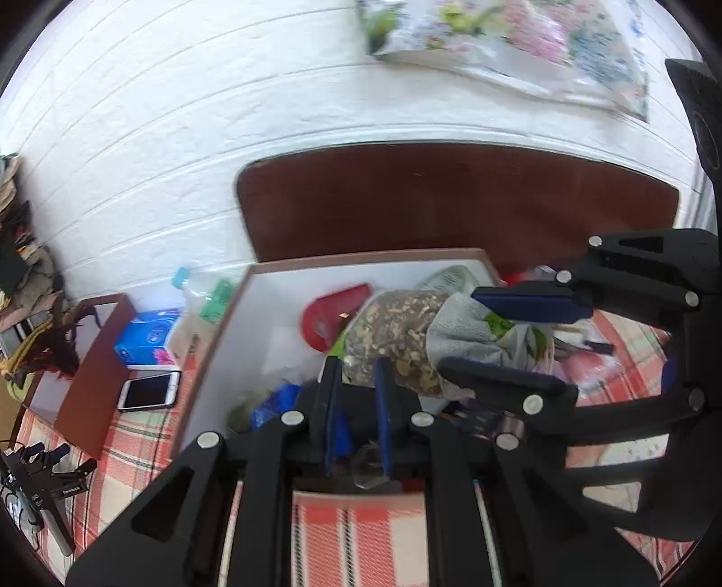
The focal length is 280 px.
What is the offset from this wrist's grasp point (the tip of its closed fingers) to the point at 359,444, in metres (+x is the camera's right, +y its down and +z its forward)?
(-0.001, 0.069, 0.043)

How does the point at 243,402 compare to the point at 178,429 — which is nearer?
the point at 178,429

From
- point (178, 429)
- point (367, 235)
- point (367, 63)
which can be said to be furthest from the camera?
point (367, 235)

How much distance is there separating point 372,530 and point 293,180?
34.4 centimetres

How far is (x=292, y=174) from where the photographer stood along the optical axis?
0.845 feet

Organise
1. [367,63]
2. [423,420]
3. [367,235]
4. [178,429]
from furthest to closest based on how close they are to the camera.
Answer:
[367,235] → [367,63] → [178,429] → [423,420]

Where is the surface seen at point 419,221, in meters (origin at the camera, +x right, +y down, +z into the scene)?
(0.064, -0.082, 0.294)

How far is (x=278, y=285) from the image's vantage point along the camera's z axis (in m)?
0.324

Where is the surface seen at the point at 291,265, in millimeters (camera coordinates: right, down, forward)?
(-82, -35, 314)

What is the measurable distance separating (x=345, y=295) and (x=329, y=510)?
0.222 m

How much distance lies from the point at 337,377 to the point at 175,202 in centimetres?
30.9

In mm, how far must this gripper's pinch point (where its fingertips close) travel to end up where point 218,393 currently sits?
164

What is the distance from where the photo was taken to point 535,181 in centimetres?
26.0

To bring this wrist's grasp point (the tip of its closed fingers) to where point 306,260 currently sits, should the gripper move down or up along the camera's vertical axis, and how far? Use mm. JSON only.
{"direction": "up", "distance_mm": 75}

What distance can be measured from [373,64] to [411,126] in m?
0.079

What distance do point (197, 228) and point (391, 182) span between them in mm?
239

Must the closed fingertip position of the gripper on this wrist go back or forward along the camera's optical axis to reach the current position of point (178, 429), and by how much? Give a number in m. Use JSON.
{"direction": "forward", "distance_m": 0.027}

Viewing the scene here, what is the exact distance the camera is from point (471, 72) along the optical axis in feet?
0.643

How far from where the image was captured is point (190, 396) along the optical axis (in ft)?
0.595

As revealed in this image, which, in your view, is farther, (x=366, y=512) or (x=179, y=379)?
(x=179, y=379)

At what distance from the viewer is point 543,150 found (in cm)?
23.7

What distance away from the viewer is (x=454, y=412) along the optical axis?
162 millimetres

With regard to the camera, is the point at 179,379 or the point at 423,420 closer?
the point at 423,420

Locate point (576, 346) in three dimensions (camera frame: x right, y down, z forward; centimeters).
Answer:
(24.9, 5.8, 24.6)

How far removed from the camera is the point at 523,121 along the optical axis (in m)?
0.235

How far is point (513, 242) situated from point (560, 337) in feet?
0.437

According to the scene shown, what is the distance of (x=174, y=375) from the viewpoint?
1.059 feet
